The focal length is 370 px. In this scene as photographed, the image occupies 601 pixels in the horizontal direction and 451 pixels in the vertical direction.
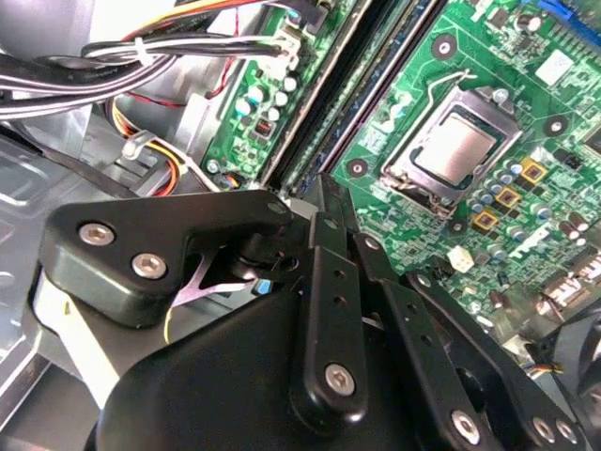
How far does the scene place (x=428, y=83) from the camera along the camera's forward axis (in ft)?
0.618

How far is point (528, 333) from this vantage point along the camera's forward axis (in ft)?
0.768

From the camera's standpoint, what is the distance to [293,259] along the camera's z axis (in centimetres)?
11.5

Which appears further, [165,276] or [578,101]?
[578,101]

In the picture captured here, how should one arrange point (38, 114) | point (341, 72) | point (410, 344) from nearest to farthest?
1. point (410, 344)
2. point (38, 114)
3. point (341, 72)

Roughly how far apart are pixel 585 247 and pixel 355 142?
16.2 cm

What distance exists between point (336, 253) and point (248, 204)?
0.100ft

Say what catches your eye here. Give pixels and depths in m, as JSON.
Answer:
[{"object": "square silver processor", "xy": [455, 150], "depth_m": 0.201}, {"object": "ram", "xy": [349, 94], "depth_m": 0.191}]

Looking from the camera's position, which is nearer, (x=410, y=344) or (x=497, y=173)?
(x=410, y=344)

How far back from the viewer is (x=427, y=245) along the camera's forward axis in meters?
0.242

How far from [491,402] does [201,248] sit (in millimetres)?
83

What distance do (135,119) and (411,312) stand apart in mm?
203

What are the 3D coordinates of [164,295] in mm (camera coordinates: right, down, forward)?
(-26, 14, 72)

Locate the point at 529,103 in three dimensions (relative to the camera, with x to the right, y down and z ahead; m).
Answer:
(0.118, -0.061, 0.190)

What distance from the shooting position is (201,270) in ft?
0.336

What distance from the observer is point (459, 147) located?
200 mm

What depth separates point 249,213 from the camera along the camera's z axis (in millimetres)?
110

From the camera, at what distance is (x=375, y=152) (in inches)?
8.31
